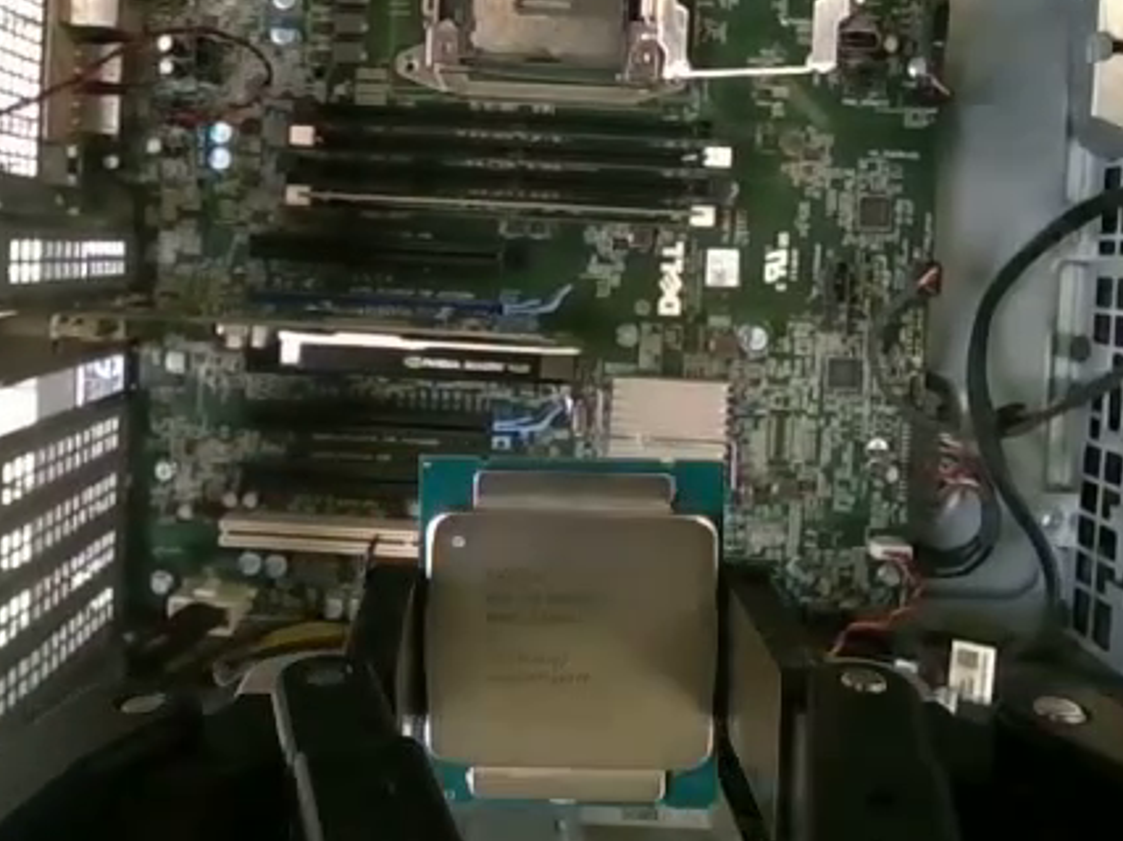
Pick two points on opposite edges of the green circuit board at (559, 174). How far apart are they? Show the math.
True size ≈ 28.6 cm
Edges: (138, 174), (932, 174)
Size in pixels = 932 − 138 = 794 px
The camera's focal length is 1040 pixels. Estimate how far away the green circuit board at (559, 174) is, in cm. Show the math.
Depth = focal length × true size / size in pixels = 1040 × 28.6 / 794 = 37.5 cm
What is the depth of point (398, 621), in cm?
13.9
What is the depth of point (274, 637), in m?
0.368
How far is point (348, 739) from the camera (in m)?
0.099
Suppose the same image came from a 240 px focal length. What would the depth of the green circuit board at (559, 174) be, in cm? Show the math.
Depth = focal length × true size / size in pixels = 240 × 28.6 / 794 = 8.6 cm
